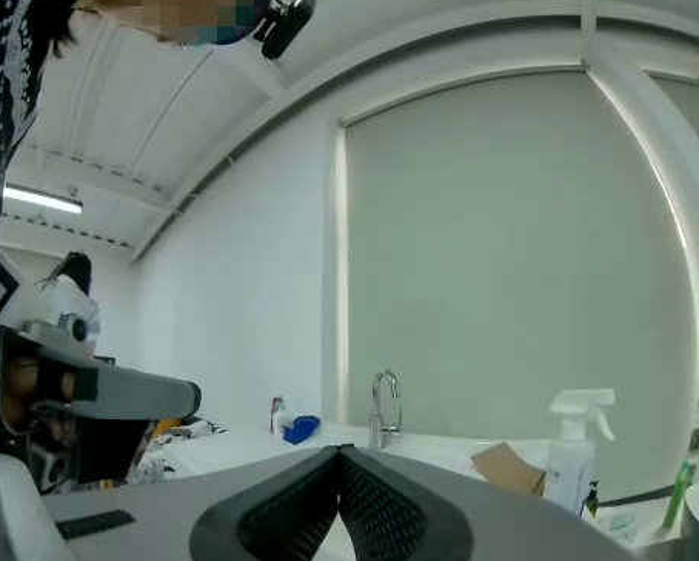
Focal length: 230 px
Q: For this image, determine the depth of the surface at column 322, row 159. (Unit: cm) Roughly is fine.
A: It's 123 centimeters away.
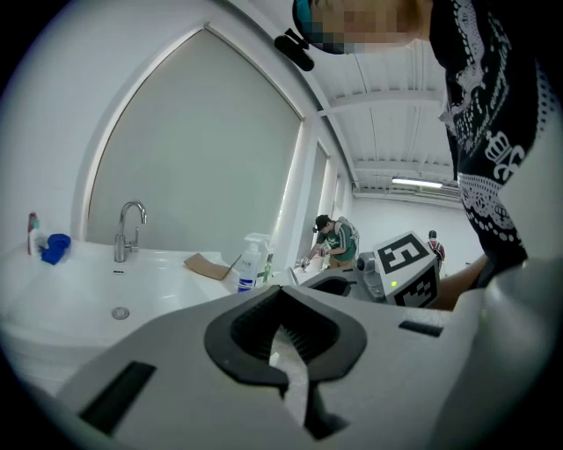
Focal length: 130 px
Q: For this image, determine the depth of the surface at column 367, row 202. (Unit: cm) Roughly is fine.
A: It's 323 centimeters away.
